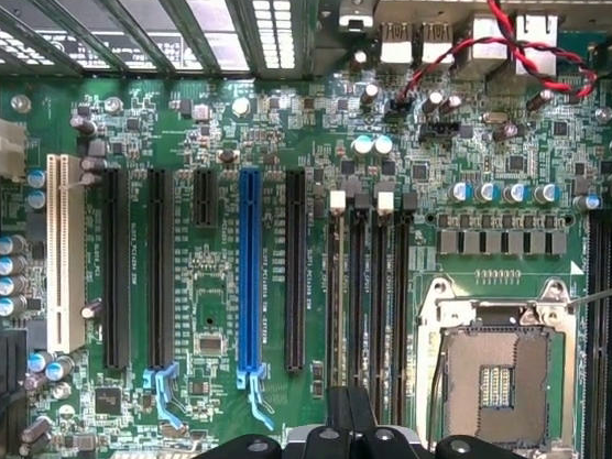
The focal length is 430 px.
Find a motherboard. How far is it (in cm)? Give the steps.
Pixel: (243, 248)
Edges: (1, 289), (587, 276)
Apparent span = √((587 − 1)² + (289 − 276)²) = 586 px
Real span ≈ 27.1 cm
Depth = focal length × real span / apparent span = 430 × 27.1 / 586 = 19.9 cm
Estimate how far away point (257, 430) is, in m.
0.20
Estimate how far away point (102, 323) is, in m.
0.20
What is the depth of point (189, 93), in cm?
20.0
